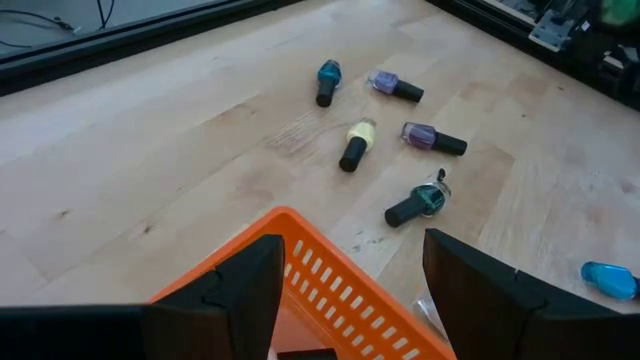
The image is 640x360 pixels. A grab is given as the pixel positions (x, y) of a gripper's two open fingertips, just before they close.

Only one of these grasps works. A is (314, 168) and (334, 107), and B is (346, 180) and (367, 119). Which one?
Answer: B

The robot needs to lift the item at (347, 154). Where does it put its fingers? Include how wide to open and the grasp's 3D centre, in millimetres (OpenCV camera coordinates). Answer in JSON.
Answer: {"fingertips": [[333, 139], [380, 155]], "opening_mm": 45, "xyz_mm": [31, -32, 293]}

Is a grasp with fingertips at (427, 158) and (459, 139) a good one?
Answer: No

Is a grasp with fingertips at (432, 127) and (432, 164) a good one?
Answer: Yes

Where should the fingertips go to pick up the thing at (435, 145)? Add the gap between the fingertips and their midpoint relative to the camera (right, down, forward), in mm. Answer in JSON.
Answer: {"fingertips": [[395, 131], [467, 156]], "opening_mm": 75, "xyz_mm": [107, -39, 318]}

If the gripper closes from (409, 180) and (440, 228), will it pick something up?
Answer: Yes

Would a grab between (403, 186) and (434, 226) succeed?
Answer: Yes

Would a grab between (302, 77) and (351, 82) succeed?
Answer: Yes

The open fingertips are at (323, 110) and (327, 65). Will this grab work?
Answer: Yes

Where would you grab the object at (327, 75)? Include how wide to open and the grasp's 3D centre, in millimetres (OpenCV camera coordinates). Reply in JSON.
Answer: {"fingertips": [[306, 83], [348, 90]], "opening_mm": 45, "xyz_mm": [5, -101, 340]}

